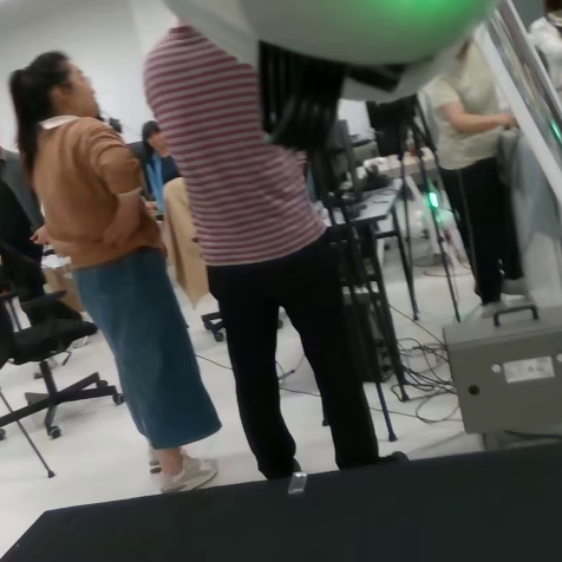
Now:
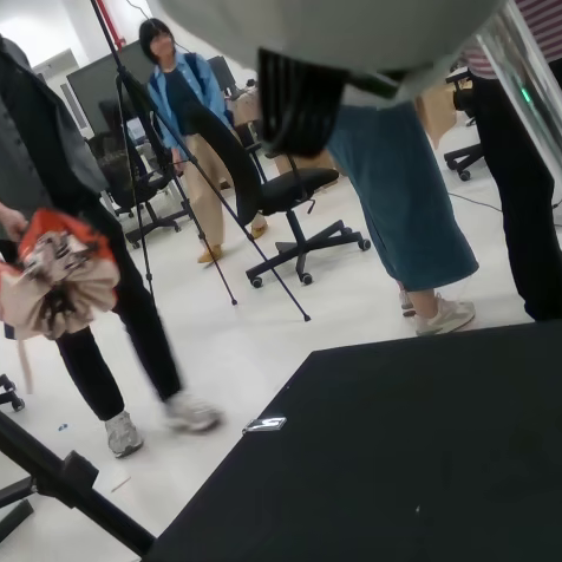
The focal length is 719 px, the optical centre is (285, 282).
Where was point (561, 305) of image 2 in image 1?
[290, 463]
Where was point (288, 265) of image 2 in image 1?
[36, 417]
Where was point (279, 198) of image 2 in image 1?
[32, 348]
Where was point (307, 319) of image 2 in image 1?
[51, 475]
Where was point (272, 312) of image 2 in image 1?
[13, 467]
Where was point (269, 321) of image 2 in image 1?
[9, 478]
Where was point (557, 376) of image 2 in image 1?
[243, 528]
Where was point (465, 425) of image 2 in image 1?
out of view
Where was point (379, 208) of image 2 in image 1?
[132, 368]
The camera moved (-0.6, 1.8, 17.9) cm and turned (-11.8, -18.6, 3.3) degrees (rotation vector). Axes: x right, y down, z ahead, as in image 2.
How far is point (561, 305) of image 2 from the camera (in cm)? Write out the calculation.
Match in image 1: (290, 463)
Lens distortion: small
With the camera's turn undone = (290, 463) rotated by (11.8, 18.6, -3.3) degrees = (536, 308)
Parallax in x = 536 - 561 = -25 px
Pixels from centre = 536 - 285 = 251 px
Depth = (focal length · move right - pixels from centre · move ahead) / parallax = (719 · (-0.6) - 251 · 17.9) / (-25) = (-431.4 - 4492.9) / (-25) = -4924.3 / (-25) = 197.0 cm
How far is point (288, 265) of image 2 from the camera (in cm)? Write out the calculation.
Match in image 1: (36, 417)
Lens distortion: small
With the camera's turn undone = (36, 417) rotated by (11.8, 18.6, -3.3) degrees = (285, 270)
Parallax in y = 270 - 265 = 5 px, too small to triangulate
Depth by eye ≈ 385.4 cm
